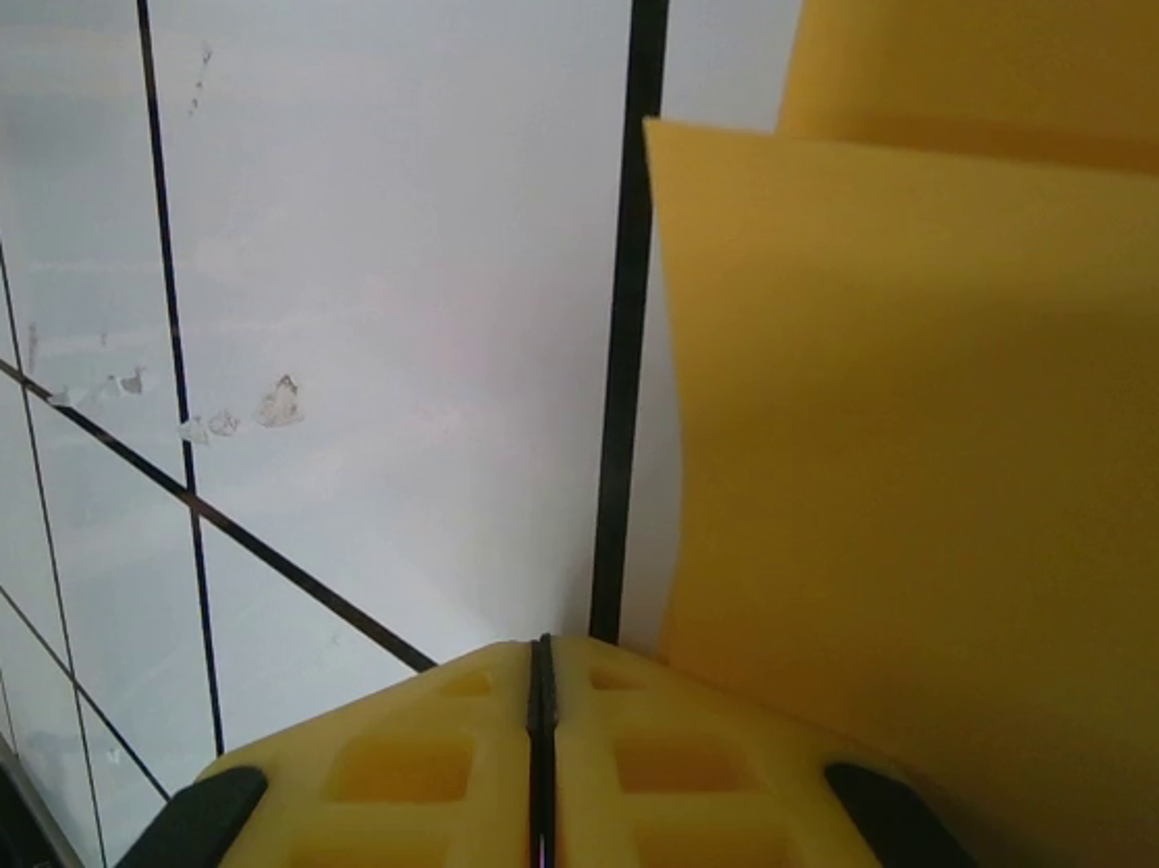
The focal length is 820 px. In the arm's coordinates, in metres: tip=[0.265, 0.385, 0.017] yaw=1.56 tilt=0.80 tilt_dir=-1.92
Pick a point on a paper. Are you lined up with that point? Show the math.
Paper: pixel (941, 453)
Spot straight below the gripper: (566, 666)
Offset right in the image: about 0.039 m
Offset up in the image: about 0.034 m
Image right, in the arm's axes = (cos(yaw), sin(yaw)) = (cos(1.56), sin(1.56)) = (0.011, 1.000)
Image up, in the arm's axes = (-sin(yaw), cos(yaw)) = (-1.000, 0.011)
Move = offset right * image right + offset up * image up = 0.039 * (0.011, 1.000) + 0.034 * (-1.000, 0.011) = (-0.034, 0.039) m
Goal = tip + move = (0.265, 0.385) + (-0.034, 0.039) = (0.231, 0.424) m
Length of the move = sqrt((-0.034)^2 + 0.039^2) = 0.052 m
Lined up (within 0.02 m)? 0.052 >= 0.02, so no
